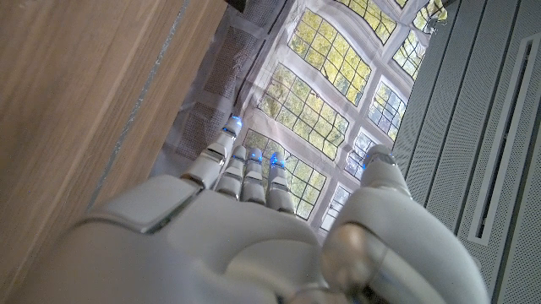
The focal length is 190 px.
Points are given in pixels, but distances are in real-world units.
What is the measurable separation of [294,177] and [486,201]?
119.0 centimetres

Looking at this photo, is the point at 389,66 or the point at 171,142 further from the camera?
the point at 389,66

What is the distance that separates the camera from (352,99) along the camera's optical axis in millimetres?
728

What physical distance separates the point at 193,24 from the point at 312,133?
17.40 inches

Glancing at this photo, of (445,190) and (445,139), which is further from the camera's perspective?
(445,139)

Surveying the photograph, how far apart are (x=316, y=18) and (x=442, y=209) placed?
1.306 metres

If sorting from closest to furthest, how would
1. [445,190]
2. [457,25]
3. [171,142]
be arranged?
[171,142] < [445,190] < [457,25]

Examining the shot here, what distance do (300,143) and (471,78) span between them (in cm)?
154.7

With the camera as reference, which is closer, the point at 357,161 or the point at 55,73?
the point at 55,73

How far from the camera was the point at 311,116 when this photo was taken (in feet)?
2.150

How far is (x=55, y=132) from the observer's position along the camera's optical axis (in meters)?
0.190

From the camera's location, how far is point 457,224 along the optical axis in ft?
3.632

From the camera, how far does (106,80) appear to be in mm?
229

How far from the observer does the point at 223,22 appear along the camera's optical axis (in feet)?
1.984

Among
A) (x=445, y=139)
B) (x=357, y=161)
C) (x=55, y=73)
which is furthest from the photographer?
(x=445, y=139)

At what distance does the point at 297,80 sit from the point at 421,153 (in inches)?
52.84

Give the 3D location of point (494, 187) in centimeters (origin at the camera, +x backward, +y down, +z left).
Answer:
(-104.3, 14.6, -122.3)

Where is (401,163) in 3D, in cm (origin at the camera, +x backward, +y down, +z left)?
(-151.7, 3.6, -103.5)

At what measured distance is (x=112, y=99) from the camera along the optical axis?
0.836 ft

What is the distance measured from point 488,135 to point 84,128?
1.767 metres

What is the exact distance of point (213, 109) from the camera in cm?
57.3

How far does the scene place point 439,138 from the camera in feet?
4.490

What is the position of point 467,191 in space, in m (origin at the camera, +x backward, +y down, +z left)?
(-1.126, 0.181, -1.159)
